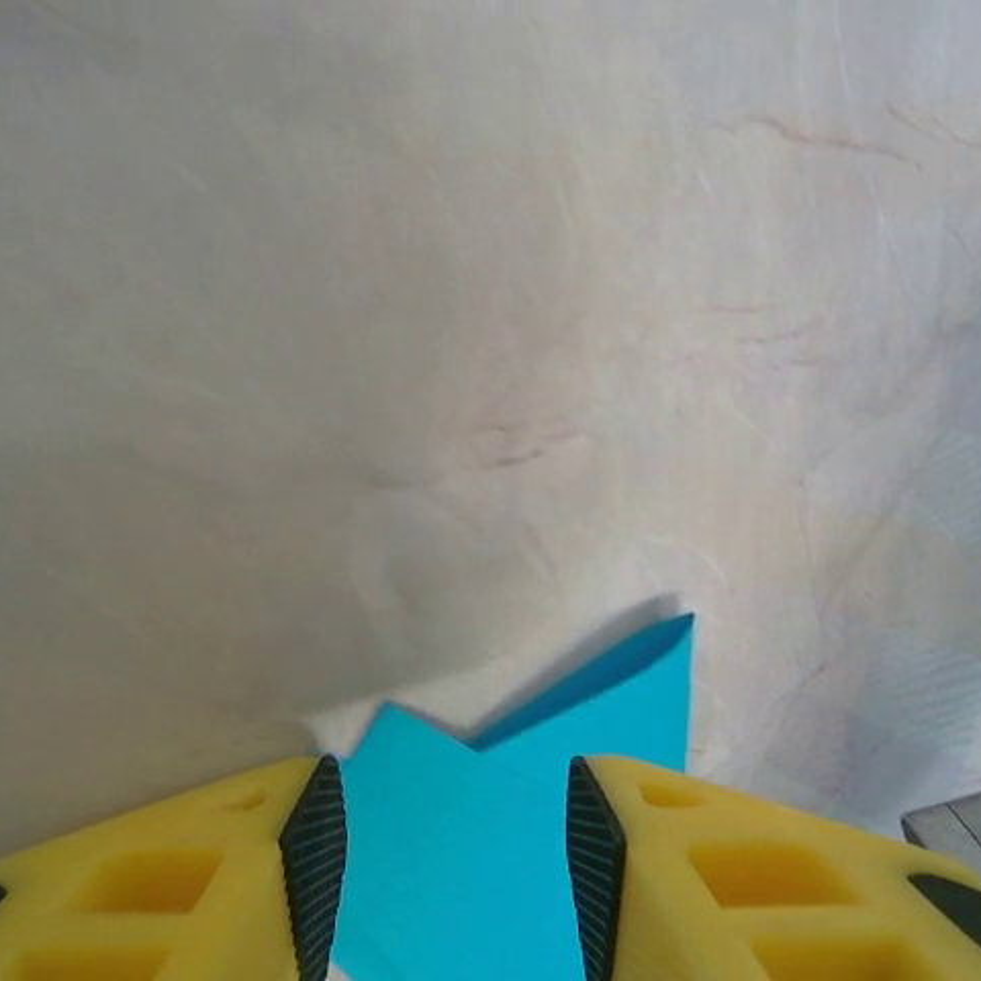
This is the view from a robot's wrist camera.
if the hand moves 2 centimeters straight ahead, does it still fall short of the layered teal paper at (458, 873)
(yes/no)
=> no
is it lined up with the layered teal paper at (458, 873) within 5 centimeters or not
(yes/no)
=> yes
